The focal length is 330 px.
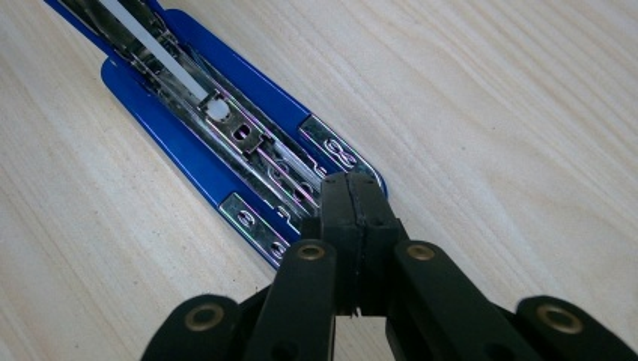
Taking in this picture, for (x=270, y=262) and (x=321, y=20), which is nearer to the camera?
(x=270, y=262)

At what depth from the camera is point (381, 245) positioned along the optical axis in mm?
72

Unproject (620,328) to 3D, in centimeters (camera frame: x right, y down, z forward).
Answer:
(12.6, 6.2, 13.6)

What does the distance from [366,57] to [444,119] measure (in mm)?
46

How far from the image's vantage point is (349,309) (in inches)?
2.97

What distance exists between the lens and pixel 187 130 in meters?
0.135

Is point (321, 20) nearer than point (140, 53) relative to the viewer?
No

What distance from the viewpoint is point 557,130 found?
0.149m

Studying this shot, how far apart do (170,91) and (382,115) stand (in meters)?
0.092

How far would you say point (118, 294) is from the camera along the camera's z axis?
13.4cm

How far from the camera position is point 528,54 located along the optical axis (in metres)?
0.155

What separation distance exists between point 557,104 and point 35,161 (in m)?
0.237

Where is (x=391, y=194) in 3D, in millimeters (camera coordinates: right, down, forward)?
(32, 6, 143)

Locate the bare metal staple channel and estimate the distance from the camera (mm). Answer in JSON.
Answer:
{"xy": [249, 139], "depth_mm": 134}

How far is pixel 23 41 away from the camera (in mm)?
151

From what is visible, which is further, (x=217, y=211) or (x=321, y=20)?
(x=321, y=20)

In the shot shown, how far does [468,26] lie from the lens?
0.513ft

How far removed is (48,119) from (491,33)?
0.685 ft
